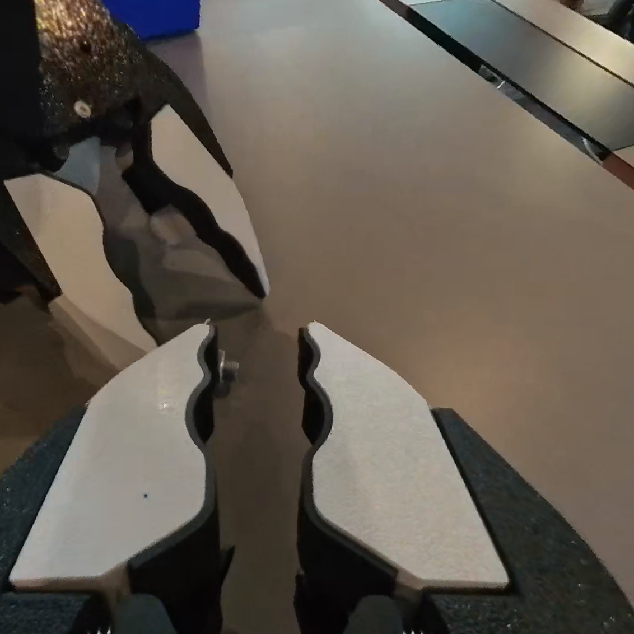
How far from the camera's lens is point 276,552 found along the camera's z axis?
0.16 meters

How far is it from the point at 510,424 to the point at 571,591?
0.514ft

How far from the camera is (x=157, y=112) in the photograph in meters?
0.19

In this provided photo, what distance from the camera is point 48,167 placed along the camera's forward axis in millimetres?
161

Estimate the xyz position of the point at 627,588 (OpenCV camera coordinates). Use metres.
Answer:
(0.112, 0.101, 0.171)

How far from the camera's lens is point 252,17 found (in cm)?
44.0

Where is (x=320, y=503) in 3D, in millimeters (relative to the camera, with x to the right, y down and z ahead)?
(0, 30, 70)

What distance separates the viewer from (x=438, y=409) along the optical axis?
0.10 m

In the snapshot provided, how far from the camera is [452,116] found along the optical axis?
1.220ft

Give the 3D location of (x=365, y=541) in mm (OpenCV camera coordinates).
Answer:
(7, 34, 65)

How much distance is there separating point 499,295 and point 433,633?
0.22 metres

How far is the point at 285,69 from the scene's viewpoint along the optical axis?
15.23 inches

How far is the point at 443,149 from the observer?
0.34 m

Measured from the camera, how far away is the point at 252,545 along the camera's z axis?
0.16m
